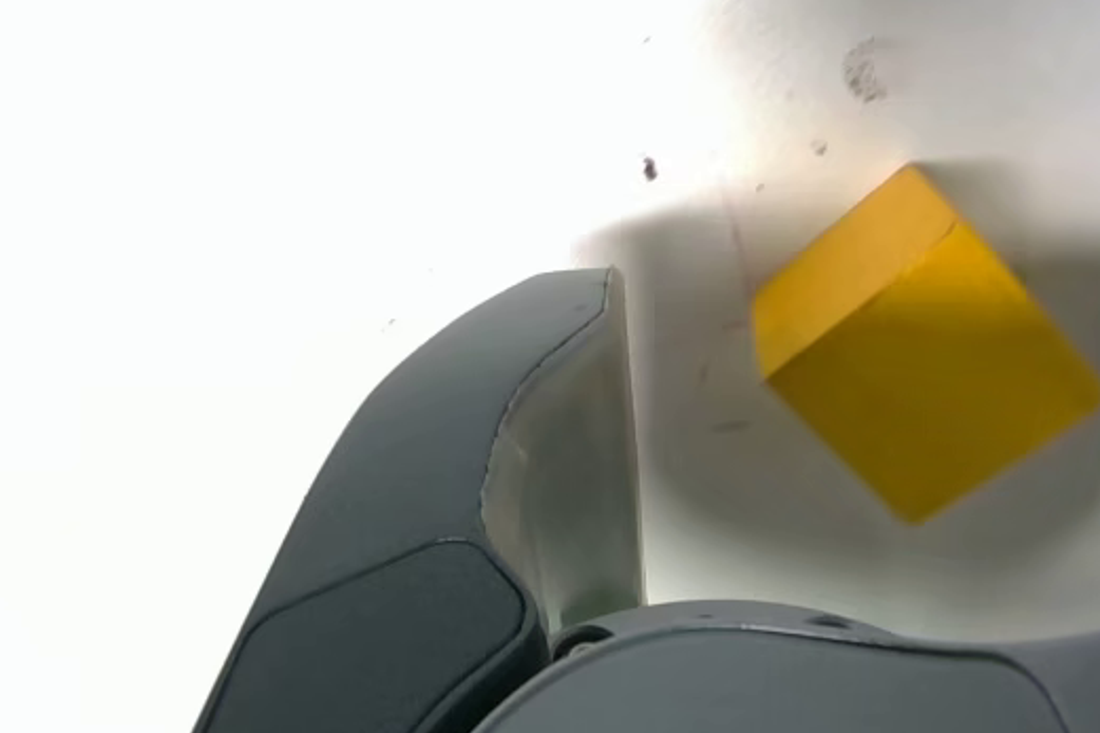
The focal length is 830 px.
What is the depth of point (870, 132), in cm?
15.5
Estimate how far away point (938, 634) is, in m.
0.204
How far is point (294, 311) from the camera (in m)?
0.183
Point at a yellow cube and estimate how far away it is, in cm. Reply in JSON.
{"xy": [921, 343], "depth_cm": 13.0}
